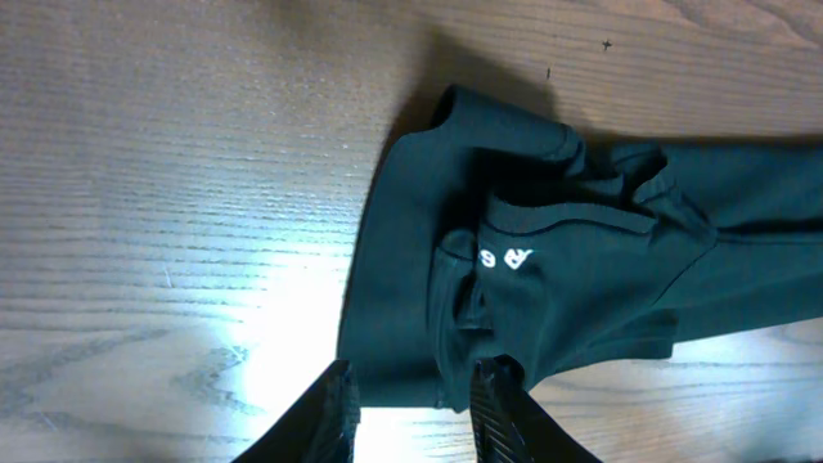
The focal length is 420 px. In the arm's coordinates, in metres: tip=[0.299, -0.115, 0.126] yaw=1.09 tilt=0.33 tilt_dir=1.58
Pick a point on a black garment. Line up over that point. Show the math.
Black garment: at (601, 259)
Spot straight below the gripper: (339, 220)
Offset right in the picture: about 0.138 m
Offset up in the picture: about -0.022 m
Picture right, in the arm's axes = (cos(yaw), sin(yaw)) = (cos(1.09), sin(1.09)) = (0.462, 0.887)
Picture up, in the arm's axes = (-sin(yaw), cos(yaw)) = (-0.887, 0.462)
Move = offset right * picture right + offset up * picture up = 0.138 * (0.462, 0.887) + (-0.022) * (-0.887, 0.462) = (0.083, 0.112) m
Target = tip + move = (0.299, -0.115) + (0.083, 0.112) = (0.382, -0.003) m
Length of the move = sqrt(0.083^2 + 0.112^2) = 0.139 m
Already lined up (within 0.02 m)? 0.139 >= 0.02, so no
